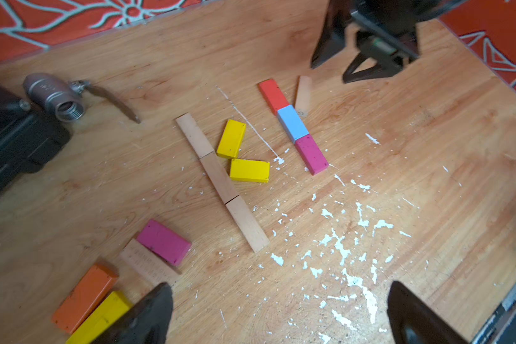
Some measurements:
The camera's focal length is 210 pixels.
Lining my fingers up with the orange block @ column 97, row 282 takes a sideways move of 21.4 cm left.
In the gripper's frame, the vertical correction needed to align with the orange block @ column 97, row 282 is 13.3 cm down.
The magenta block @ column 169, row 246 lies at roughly 27.1 cm from the camera.
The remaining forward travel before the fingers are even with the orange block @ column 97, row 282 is 10.6 cm.
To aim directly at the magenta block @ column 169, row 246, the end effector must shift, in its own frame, down.
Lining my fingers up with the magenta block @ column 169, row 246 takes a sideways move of 14.0 cm left.
